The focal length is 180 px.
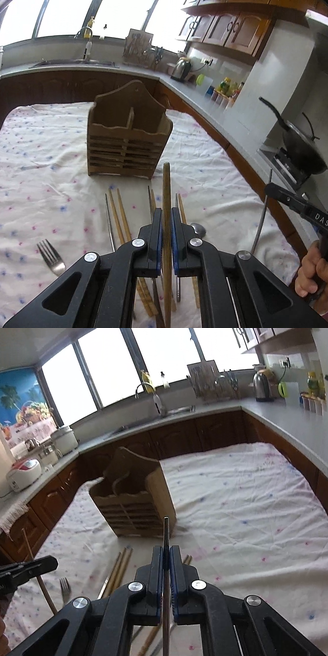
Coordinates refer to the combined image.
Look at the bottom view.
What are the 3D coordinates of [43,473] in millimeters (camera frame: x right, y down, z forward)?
(-1087, -187, 1353)

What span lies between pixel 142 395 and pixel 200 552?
5.968 feet

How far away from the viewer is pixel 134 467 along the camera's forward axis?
1.179 ft

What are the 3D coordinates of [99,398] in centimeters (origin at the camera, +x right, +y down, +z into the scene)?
(-79.2, -116.9, 190.4)

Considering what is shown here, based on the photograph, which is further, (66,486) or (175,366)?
(175,366)

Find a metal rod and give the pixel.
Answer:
(166, 535)

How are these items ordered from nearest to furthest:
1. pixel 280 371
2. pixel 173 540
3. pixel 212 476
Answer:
pixel 173 540 → pixel 212 476 → pixel 280 371

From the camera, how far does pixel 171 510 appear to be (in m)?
0.376

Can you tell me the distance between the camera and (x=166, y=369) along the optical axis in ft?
5.291

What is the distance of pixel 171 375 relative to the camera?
5.398ft

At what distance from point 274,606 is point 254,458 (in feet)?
1.463

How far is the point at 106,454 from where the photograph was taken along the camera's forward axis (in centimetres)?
148.7

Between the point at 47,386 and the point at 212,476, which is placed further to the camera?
the point at 47,386

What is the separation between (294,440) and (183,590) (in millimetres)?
606

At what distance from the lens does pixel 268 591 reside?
0.648 ft

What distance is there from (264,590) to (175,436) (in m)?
1.254

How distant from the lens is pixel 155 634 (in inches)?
7.83

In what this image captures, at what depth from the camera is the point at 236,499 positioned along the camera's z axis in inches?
15.33
